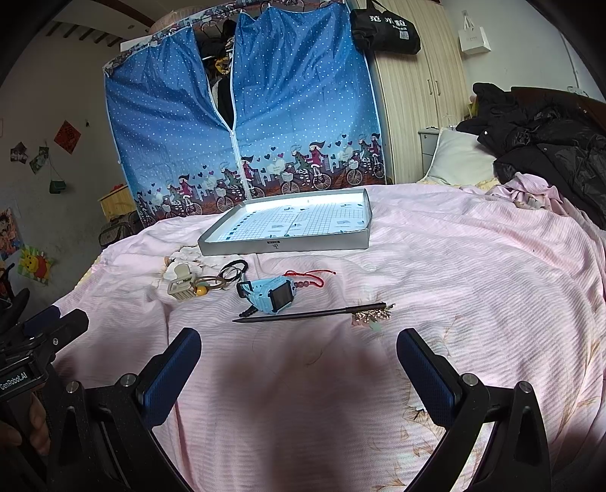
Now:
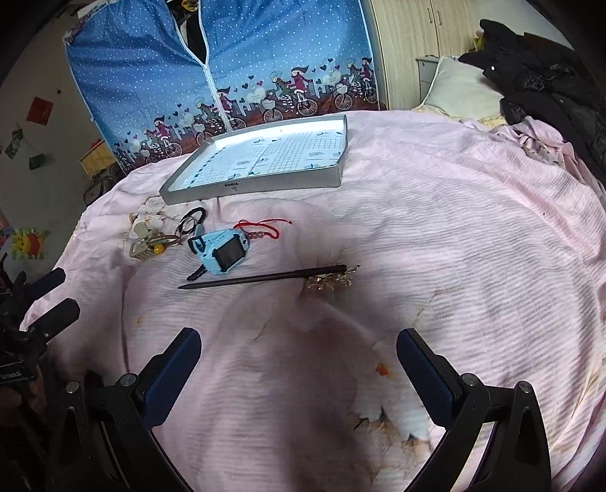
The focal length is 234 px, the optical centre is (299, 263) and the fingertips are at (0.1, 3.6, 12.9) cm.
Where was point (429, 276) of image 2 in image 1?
[449, 307]
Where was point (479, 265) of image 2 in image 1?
[486, 294]
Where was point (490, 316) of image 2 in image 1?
[500, 326]
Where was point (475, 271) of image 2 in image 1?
[484, 298]
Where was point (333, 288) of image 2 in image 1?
[376, 321]
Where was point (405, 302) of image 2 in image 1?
[434, 326]
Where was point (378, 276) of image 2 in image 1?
[410, 310]
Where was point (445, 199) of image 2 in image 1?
[453, 252]
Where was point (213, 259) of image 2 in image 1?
[268, 299]
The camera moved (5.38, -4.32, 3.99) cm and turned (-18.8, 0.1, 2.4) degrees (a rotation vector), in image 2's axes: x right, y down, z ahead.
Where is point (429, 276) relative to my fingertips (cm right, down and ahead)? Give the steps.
In image 1: (449, 307)
Lens distortion: too large to triangulate
Estimated depth: about 18.6 cm
Right of the camera: about 11.7 cm
Down from the camera: about 1.1 cm
From the fingertips = (right, down, depth) - fingertips = (11.7, 1.1, 18.6) - (0.1, 3.6, 12.9) = (11.6, -2.5, 5.7) cm
Would closing now pinch that exact spot? no
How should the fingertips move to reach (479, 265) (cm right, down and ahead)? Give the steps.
In image 1: (486, 294)
Lens distortion: too large to triangulate
Estimated depth: about 16.9 cm
Right of the camera: about 16.7 cm
Down from the camera: about 0.2 cm
From the fingertips = (right, down, depth) - fingertips = (16.7, 0.2, 16.9) - (0.1, 3.6, 12.9) = (16.6, -3.4, 4.0) cm
Would closing now pinch that exact spot? no
